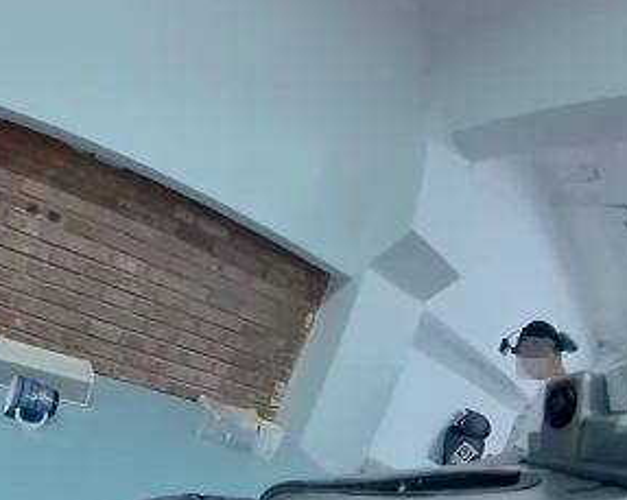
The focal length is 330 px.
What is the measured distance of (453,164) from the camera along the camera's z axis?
4.770ft

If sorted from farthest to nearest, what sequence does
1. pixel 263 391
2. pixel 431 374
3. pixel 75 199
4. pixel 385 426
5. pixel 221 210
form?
pixel 431 374 > pixel 385 426 > pixel 263 391 > pixel 221 210 > pixel 75 199

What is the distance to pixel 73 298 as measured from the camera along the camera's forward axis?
2.665 feet

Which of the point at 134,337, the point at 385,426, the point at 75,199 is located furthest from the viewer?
the point at 385,426

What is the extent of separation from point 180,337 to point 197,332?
0.216 ft

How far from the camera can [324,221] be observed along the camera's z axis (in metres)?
1.27

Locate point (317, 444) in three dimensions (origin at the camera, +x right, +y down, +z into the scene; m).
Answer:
(0.056, 0.721, 1.139)

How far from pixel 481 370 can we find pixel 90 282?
244.5 cm

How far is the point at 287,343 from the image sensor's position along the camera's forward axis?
1304mm

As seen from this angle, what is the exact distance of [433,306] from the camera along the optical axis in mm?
1637

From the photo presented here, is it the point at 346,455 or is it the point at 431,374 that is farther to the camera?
the point at 431,374

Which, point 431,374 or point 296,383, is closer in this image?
point 296,383

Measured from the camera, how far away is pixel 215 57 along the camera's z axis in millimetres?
1039

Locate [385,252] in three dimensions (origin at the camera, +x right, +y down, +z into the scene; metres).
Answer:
(0.267, 0.005, 1.305)

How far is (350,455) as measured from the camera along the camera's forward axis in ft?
4.08

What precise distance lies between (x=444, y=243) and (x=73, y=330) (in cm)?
137.9

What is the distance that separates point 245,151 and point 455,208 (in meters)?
0.87

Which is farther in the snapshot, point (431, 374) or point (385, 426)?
point (431, 374)

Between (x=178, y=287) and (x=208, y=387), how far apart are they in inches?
15.37

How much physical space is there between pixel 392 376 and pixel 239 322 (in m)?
0.70

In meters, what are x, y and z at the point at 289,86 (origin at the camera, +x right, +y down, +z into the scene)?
(-0.059, -0.589, 1.208)

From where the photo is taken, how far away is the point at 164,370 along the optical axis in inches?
38.50

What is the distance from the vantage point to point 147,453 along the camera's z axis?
0.50 meters
